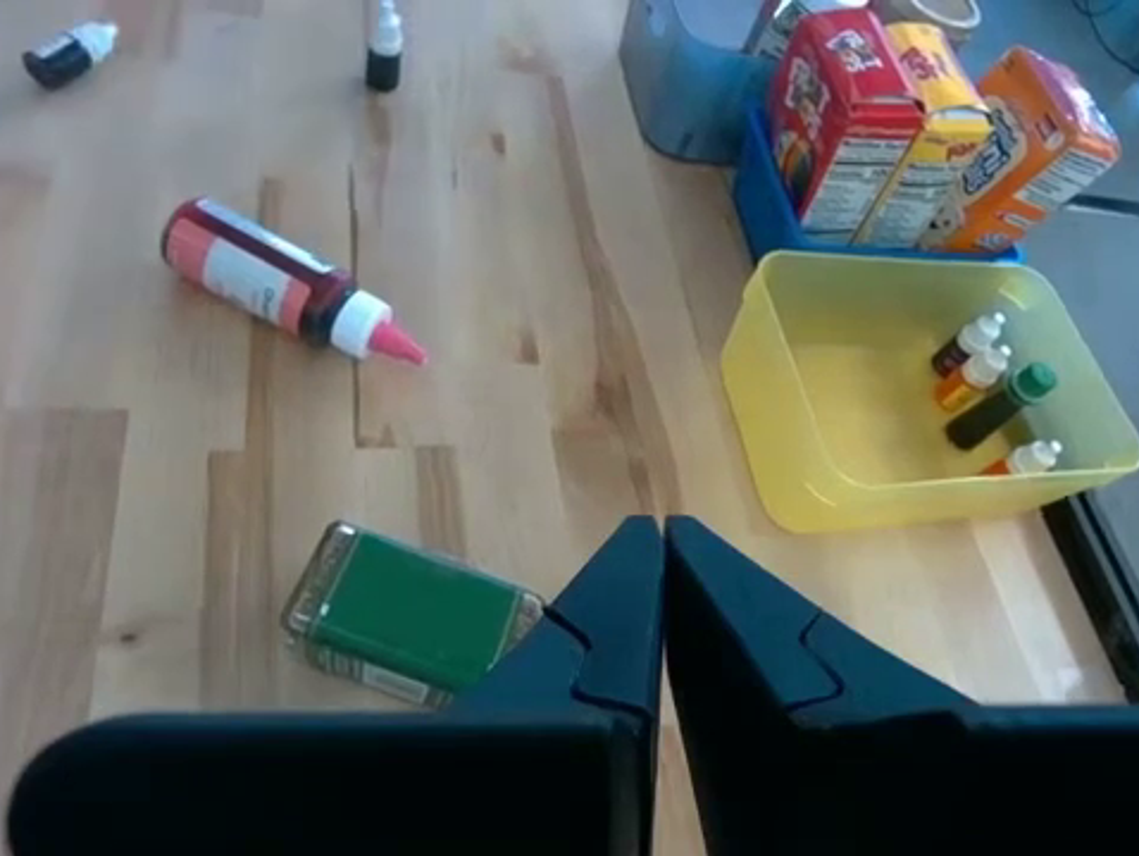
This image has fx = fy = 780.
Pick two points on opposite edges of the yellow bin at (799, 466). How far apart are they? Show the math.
Physical size ≈ 19.1 cm
Opposite edges: (728, 399), (1096, 365)
Size in pixels = √((1096 - 728)² + (399 - 365)²) = 370 px
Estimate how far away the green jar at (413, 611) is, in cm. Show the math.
Physical size ≈ 4.9 cm
Opposite edges: (383, 692), (435, 553)
Size in pixels = √((435 - 383)² + (692 - 553)²) = 148 px
Distance from the camera = focal length × physical size / size in pixels = 780 × 4.9 / 148 = 25.8 cm
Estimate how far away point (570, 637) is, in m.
0.07
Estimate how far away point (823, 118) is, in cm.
37.2
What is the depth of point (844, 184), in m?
0.38
